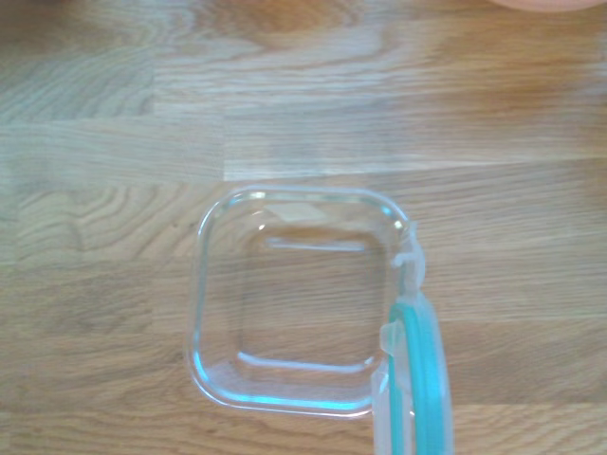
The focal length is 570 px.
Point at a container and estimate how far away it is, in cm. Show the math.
Pixel: (313, 321)
Opposite edges: (319, 188), (319, 414)
Apparent size = 414 - 188 = 226 px
Actual size ≈ 14.7 cm
Distance = focal length × actual size / apparent size = 570 × 14.7 / 226 = 37.1 cm
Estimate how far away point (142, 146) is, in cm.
40.7
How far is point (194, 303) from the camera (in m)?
0.390
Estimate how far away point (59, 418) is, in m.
0.392
